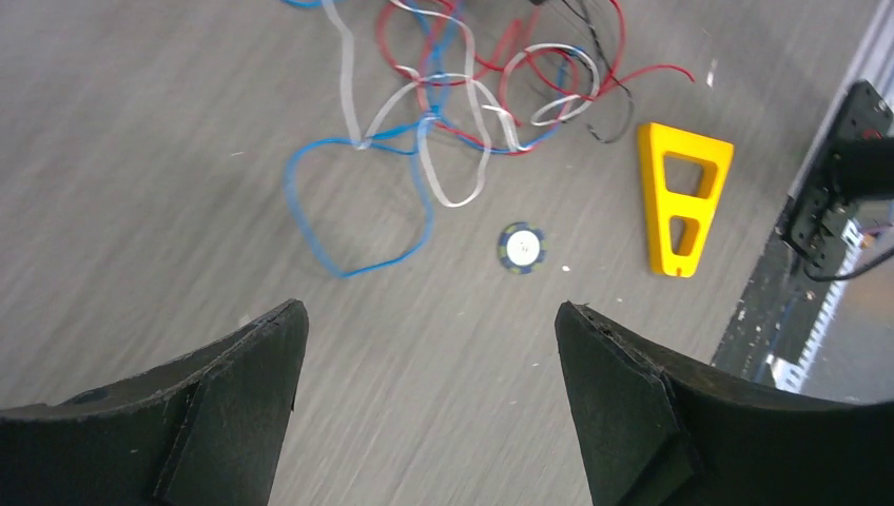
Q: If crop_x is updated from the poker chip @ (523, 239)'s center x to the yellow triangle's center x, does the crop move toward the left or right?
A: right
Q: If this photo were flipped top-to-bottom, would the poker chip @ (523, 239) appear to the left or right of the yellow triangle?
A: left
